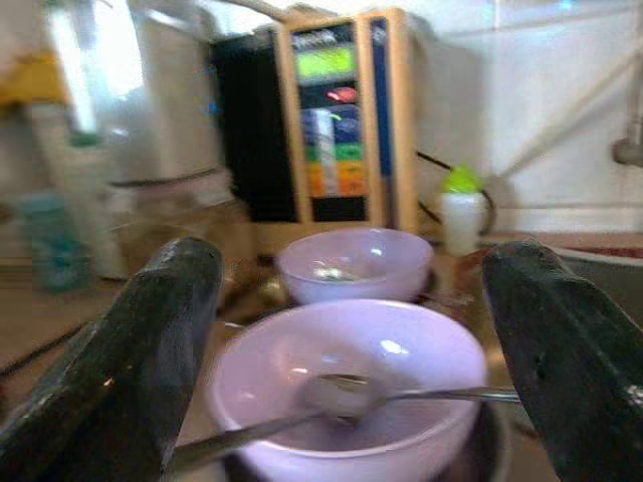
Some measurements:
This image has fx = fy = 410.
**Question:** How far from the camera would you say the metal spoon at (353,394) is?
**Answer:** 24.9 centimetres

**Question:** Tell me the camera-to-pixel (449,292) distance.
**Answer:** 42.9 centimetres

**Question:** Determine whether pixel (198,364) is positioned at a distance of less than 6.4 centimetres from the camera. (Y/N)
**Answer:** N

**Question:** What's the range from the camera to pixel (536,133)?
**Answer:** 53.9 centimetres

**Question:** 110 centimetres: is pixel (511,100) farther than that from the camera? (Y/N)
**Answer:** N

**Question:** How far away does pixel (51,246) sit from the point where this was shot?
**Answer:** 51.8 centimetres

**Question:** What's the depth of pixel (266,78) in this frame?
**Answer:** 46.0 centimetres

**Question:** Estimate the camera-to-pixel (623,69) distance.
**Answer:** 48.3 centimetres

